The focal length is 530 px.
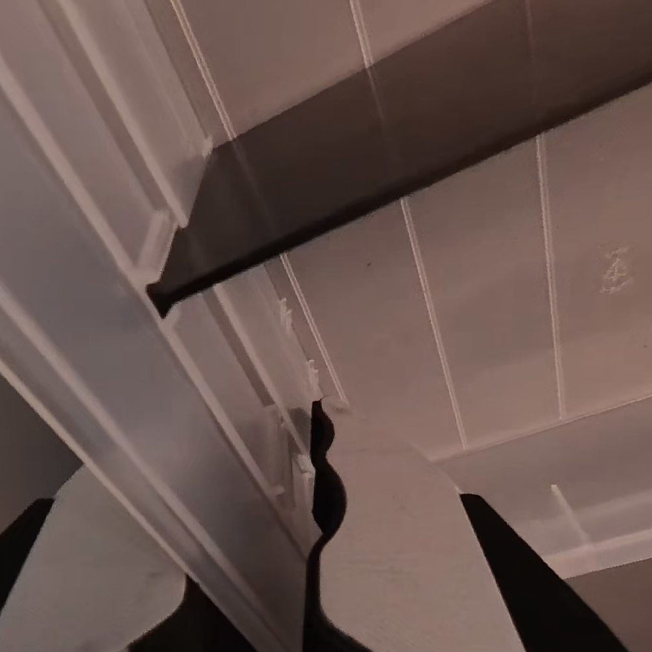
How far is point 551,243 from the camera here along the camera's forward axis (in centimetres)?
16.6

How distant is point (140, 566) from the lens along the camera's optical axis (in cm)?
7.1

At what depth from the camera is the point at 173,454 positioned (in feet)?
0.240

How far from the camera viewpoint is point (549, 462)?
0.192 m

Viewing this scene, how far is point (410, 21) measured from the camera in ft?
0.446

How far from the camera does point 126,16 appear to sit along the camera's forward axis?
112 mm

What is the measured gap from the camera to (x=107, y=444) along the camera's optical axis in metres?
0.061

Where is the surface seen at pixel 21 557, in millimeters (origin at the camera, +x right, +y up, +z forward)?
(-47, -36, 70)

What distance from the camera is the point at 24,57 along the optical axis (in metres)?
0.070

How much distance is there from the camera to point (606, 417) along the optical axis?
0.199 metres

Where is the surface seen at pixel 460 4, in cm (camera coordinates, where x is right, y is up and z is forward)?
(2.7, 6.5, 13.7)
